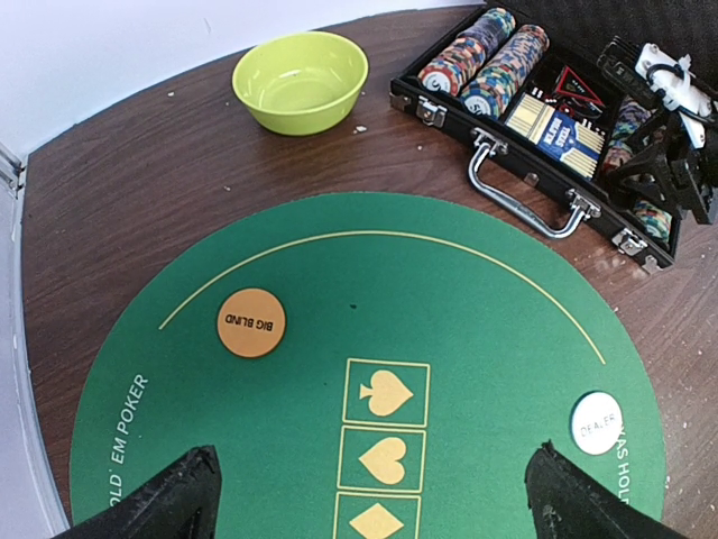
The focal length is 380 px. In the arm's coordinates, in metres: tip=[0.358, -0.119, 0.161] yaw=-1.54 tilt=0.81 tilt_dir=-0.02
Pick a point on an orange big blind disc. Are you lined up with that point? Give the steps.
Orange big blind disc: pixel (250, 322)
Where the gripper would land, going straight down: (366, 443)
Error right in the image ≈ -0.081 m
Error up in the image ≈ 0.080 m
Image right, in the arm's axes = (cos(yaw), sin(yaw)) = (cos(-1.54), sin(-1.54)) = (0.031, -1.000)
Image up, in the arm's axes = (-sin(yaw), cos(yaw)) = (1.000, 0.031)
Move = error right × image right + error up × image up = -0.081 × (0.031, -1.000) + 0.080 × (1.000, 0.031) = (0.077, 0.083) m
New position = tip + move = (0.358, -0.119) + (0.077, 0.083) = (0.435, -0.036) m
Length of the move = √(0.077² + 0.083²) = 0.113 m
Lined up (within 0.02 m)? 0.113 ≥ 0.02, so no
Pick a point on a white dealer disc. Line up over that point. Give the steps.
White dealer disc: pixel (596, 422)
Where the gripper would land, going straight down: (366, 443)
Error right in the image ≈ 0.172 m
Error up in the image ≈ 0.000 m
Image right, in the arm's axes = (cos(yaw), sin(yaw)) = (cos(-1.54), sin(-1.54)) = (0.031, -1.000)
Image up, in the arm's axes = (-sin(yaw), cos(yaw)) = (1.000, 0.031)
Move = error right × image right + error up × image up = 0.172 × (0.031, -1.000) + 0.000 × (1.000, 0.031) = (0.005, -0.172) m
New position = tip + move = (0.358, -0.119) + (0.005, -0.172) = (0.363, -0.291) m
Length of the move = √(0.005² + (-0.172)²) = 0.172 m
Lined up before moving (within 0.02 m)? 0.172 ≥ 0.02, so no
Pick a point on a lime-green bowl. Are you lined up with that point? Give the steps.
Lime-green bowl: pixel (301, 81)
Where the gripper would land, going straight down: (366, 443)
Error right in the image ≈ -0.063 m
Error up in the image ≈ 0.305 m
Image right, in the arm's axes = (cos(yaw), sin(yaw)) = (cos(-1.54), sin(-1.54)) = (0.031, -1.000)
Image up, in the arm's axes = (-sin(yaw), cos(yaw)) = (1.000, 0.031)
Move = error right × image right + error up × image up = -0.063 × (0.031, -1.000) + 0.305 × (1.000, 0.031) = (0.303, 0.072) m
New position = tip + move = (0.358, -0.119) + (0.303, 0.072) = (0.661, -0.047) m
Length of the move = √(0.303² + 0.072²) = 0.311 m
Lined up (within 0.02 m)? 0.311 ≥ 0.02, so no
